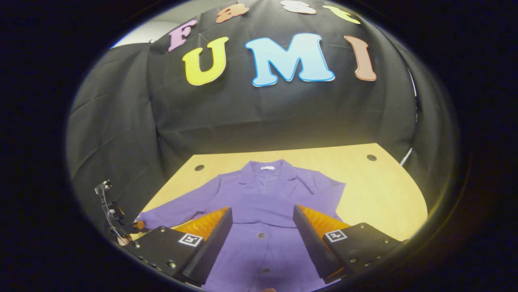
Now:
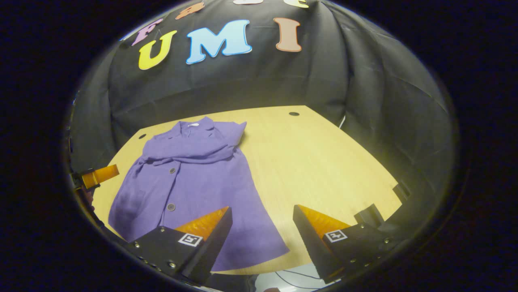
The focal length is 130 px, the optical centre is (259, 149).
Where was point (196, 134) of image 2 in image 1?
[276, 183]
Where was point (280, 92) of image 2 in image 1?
[358, 129]
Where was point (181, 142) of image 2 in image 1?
[261, 196]
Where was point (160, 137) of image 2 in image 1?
[228, 179]
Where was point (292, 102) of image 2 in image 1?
[365, 140]
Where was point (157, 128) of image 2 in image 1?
[217, 159]
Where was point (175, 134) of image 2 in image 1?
[249, 180]
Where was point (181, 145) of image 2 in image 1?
[263, 203]
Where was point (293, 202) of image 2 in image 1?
hidden
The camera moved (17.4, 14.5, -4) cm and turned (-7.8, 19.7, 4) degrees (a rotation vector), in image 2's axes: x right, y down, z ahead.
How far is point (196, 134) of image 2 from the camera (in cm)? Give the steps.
In image 1: (276, 183)
Lens distortion: too large to triangulate
Depth ~ 49.1 cm
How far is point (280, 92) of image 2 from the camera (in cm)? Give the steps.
In image 1: (358, 129)
Lens distortion: too large to triangulate
Depth ~ 67.2 cm
